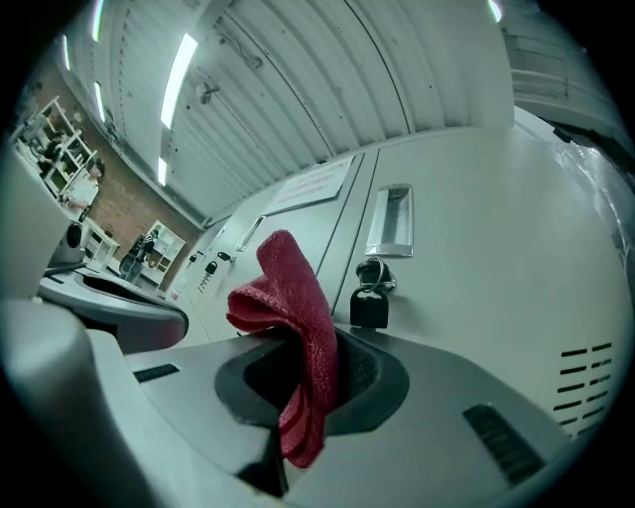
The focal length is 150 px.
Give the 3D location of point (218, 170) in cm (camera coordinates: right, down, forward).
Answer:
(-165.7, -134.7, 206.8)

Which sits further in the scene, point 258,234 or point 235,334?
point 258,234

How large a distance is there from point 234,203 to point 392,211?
133.35 inches

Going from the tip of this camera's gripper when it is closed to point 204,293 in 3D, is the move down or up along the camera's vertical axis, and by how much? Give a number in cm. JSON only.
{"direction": "down", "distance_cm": 4.6}

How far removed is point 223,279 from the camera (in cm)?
26.9

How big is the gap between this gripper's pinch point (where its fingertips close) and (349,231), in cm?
10.4

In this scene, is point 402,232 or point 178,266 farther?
point 178,266

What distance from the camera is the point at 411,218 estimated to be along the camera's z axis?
132mm

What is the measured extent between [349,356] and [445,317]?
2.66 inches

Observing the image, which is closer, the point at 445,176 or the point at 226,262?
the point at 445,176

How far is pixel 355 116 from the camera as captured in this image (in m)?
0.957

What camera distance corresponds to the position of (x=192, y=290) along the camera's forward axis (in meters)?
0.351

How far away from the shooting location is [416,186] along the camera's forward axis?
5.97 inches

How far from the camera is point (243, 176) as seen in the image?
6.661ft

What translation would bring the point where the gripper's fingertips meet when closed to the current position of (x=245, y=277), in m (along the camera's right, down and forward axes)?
(-0.109, -0.009, 0.120)

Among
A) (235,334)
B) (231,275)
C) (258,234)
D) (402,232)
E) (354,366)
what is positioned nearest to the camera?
(354,366)

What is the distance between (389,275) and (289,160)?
6.050 ft

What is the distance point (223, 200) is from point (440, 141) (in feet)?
11.937

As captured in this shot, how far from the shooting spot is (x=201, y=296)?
28.9cm

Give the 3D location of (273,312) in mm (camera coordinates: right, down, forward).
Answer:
(-25, 35, 80)

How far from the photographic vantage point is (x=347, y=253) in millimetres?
149

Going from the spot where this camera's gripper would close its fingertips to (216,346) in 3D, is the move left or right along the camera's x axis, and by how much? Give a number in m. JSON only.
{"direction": "left", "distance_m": 0.041}

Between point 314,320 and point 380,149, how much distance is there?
32.1 centimetres

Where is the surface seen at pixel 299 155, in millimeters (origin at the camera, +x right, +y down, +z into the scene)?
(-199, -1033, 1460)

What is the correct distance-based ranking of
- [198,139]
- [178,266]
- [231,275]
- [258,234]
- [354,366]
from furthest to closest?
[178,266], [198,139], [258,234], [231,275], [354,366]

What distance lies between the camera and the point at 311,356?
0.071 m

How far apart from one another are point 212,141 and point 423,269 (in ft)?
8.631
